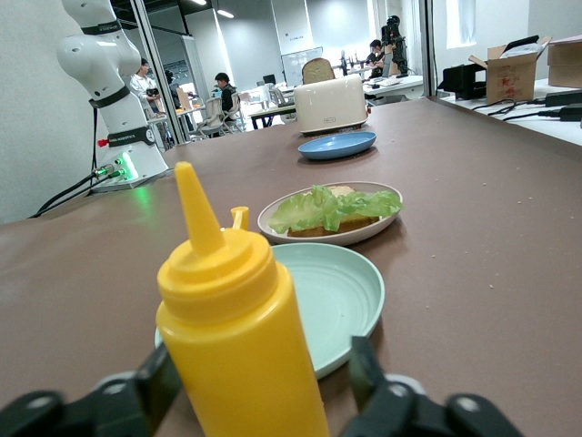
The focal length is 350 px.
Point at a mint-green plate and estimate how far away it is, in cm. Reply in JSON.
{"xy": [340, 293], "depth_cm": 32.6}
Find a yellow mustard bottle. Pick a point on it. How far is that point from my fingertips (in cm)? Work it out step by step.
Where the fingertips would meet: pixel (270, 348), depth: about 16.4 cm
Yellow mustard bottle: pixel (229, 322), depth: about 10.0 cm
Ahead = object depth - fingertip depth = 10.0 - 16.4 = -6.4 cm
Right of the fingertips: about -0.7 cm
Down from the fingertips: about -3.0 cm
Distance = sqrt(ahead^2 + right^2 + down^2) = sqrt((-6.4)^2 + (-0.7)^2 + (-3.0)^2) = 7.1 cm
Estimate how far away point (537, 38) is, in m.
1.06
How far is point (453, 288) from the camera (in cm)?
31.0
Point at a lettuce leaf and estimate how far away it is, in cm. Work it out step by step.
Location: (318, 208)
Edges: (277, 210), (401, 204)
Size in the image = sqrt((401 - 277)^2 + (210 - 204)^2) = 124 px
True size: about 15.6 cm
Distance from the camera = focal length * true size / size in the image = 350 * 15.6 / 124 = 44.0 cm
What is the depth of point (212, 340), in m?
0.10
